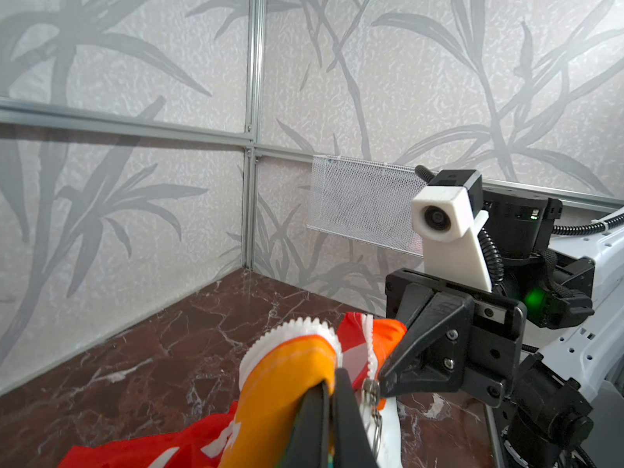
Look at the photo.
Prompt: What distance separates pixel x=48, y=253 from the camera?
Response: 47.9 cm or so.

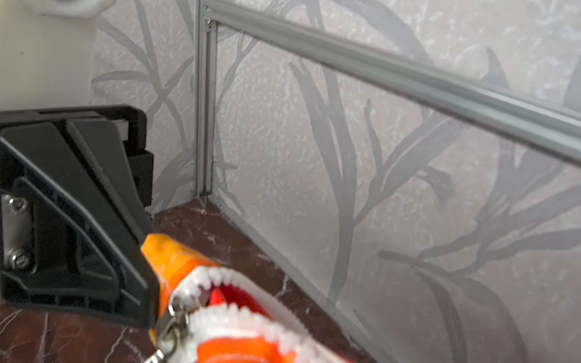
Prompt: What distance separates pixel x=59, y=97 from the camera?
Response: 15.7 cm or so.

